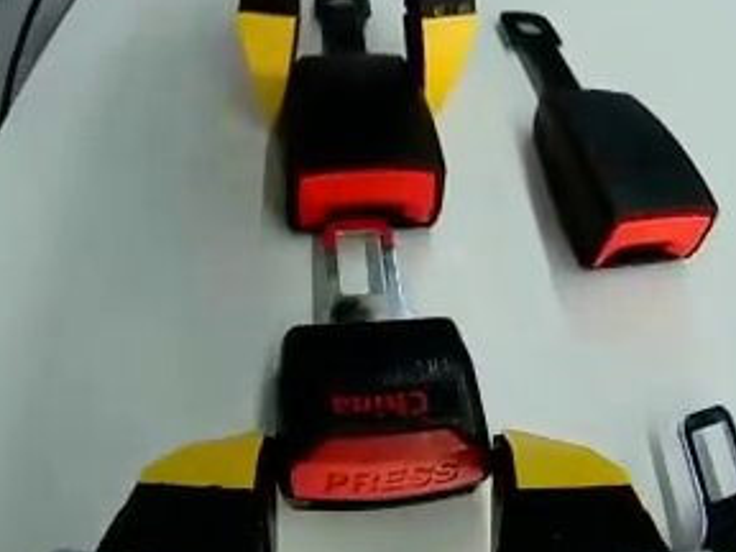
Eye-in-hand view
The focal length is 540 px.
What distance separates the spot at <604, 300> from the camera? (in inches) About 7.4 inches from the camera.
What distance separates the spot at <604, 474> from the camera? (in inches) About 3.6 inches from the camera.
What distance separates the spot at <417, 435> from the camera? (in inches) About 4.9 inches from the camera.
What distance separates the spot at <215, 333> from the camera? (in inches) About 6.8 inches from the camera.
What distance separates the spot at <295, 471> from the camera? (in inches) About 4.8 inches from the camera.
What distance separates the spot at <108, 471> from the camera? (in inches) About 5.6 inches from the camera.
